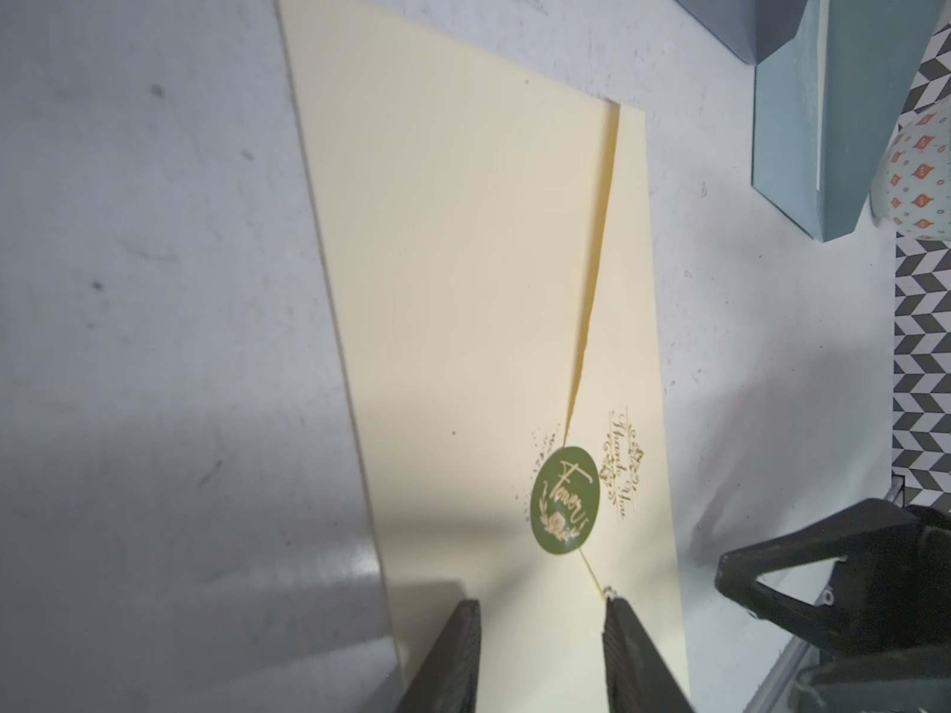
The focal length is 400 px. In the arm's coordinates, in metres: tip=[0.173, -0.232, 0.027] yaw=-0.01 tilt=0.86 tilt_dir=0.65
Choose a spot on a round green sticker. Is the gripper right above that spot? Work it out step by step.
Round green sticker: pixel (565, 491)
Going straight down, the gripper lands at: (492, 590)
Offset right in the picture ≈ 0.028 m
Offset up in the picture ≈ 0.019 m
Picture right, in the arm's axes = (cos(yaw), sin(yaw)) = (cos(-0.01), sin(-0.01)) = (1.000, -0.010)
Picture up, in the arm's axes = (-sin(yaw), cos(yaw)) = (0.010, 1.000)
Move = offset right × picture right + offset up × picture up = 0.028 × (1.000, -0.010) + 0.019 × (0.010, 1.000) = (0.028, 0.019) m
Goal = tip + move = (0.173, -0.232) + (0.028, 0.019) = (0.201, -0.213) m
Length of the move = √(0.028² + 0.019²) = 0.034 m
Lined up (within 0.02 m)? 0.034 ≥ 0.02, so no
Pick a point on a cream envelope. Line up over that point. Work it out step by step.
Cream envelope: pixel (478, 172)
Going straight down, the gripper lands at: (492, 590)
Offset right in the picture ≈ -0.006 m
Offset up in the picture ≈ 0.099 m
Picture right, in the arm's axes = (cos(yaw), sin(yaw)) = (cos(-0.01), sin(-0.01)) = (1.000, -0.010)
Picture up, in the arm's axes = (-sin(yaw), cos(yaw)) = (0.010, 1.000)
Move = offset right × picture right + offset up × picture up = -0.006 × (1.000, -0.010) + 0.099 × (0.010, 1.000) = (-0.005, 0.099) m
Goal = tip + move = (0.173, -0.232) + (-0.005, 0.099) = (0.168, -0.133) m
Length of the move = √((-0.005)² + 0.099²) = 0.099 m
Lined up to begin with (within 0.02 m)? 0.099 ≥ 0.02, so no
